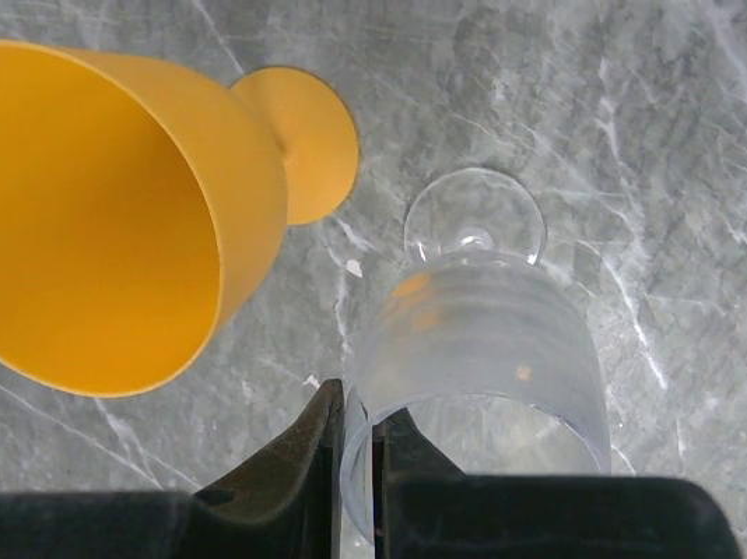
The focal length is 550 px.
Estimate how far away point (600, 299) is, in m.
0.278
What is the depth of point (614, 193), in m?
0.255
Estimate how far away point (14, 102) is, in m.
0.133
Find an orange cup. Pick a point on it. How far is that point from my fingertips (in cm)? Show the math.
Where the fingertips would meet: at (375, 393), depth ≈ 14.9 cm
Orange cup: at (116, 194), depth ≈ 18.2 cm
Forward = object depth - fingertip depth = 18.2 - 14.9 = 3.3 cm
Right of the fingertips ≈ -8.7 cm
Down from the fingertips ≈ -6.2 cm
Distance = √(forward² + right² + down²) = √(3.3² + (-8.7)² + (-6.2)²) = 11.2 cm
